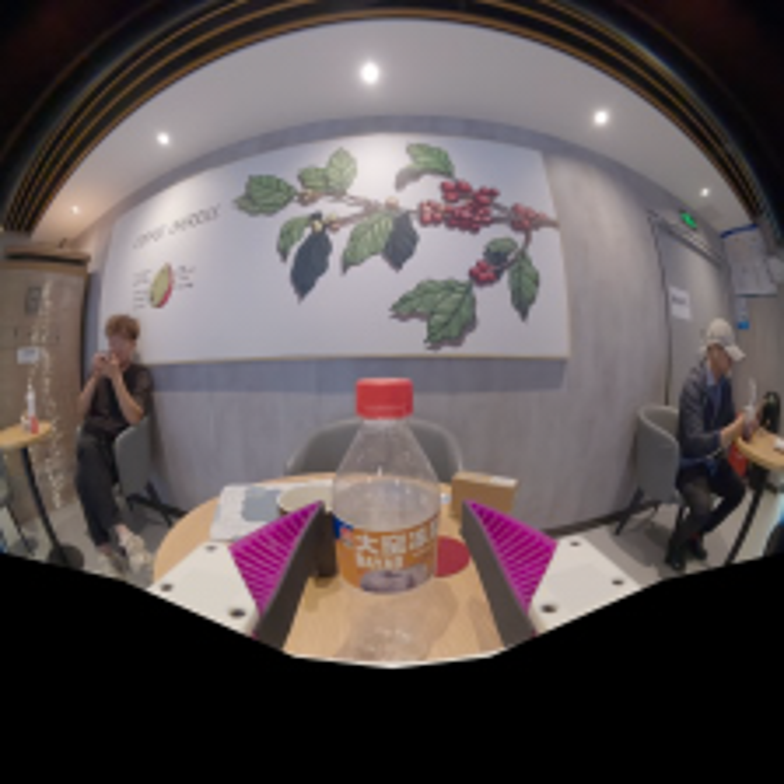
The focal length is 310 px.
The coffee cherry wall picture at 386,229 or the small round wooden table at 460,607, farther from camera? Looks like the coffee cherry wall picture.
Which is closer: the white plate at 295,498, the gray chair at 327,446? Looks like the white plate.
